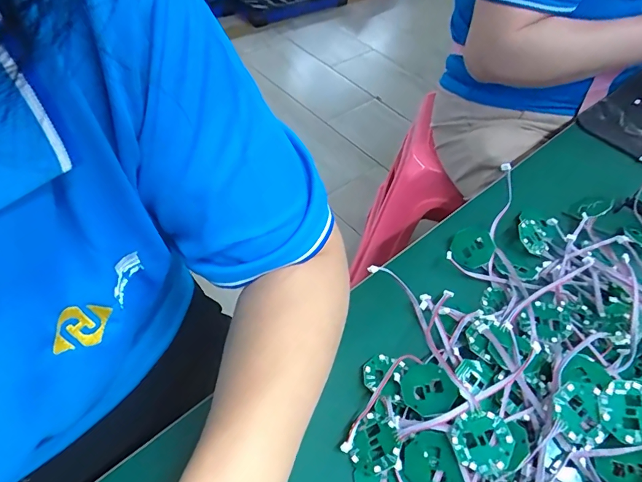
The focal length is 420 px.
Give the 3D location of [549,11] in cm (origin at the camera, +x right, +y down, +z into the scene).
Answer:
(26.7, -26.8, 48.6)

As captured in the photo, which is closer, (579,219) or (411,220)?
(579,219)

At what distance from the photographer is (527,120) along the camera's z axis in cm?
62.5

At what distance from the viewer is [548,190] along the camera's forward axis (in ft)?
1.872

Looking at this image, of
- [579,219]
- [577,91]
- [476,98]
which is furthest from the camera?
[476,98]

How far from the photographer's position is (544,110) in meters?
0.639

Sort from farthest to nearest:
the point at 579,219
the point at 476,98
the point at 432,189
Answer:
the point at 432,189
the point at 476,98
the point at 579,219

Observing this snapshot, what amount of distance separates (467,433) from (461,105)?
56.1cm

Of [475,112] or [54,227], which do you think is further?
[475,112]

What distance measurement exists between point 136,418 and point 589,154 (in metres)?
0.586

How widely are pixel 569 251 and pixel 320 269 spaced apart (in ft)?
0.777

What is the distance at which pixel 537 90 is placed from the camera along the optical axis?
0.573m

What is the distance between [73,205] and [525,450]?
10.76 inches

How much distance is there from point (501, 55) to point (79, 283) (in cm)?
57.6

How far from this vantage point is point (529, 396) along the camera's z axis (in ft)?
0.875

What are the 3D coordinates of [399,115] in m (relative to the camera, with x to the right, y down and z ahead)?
(0.305, -0.491, 1.624)

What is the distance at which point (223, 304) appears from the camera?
0.458 meters

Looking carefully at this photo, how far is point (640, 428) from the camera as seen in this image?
24.3 centimetres

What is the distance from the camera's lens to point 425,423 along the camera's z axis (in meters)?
0.259

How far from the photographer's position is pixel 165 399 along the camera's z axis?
0.377 meters

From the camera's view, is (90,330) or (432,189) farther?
(432,189)

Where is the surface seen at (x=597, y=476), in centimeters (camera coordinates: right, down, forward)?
(15.7, 13.4, 23.6)

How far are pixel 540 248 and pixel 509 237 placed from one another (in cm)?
2.9
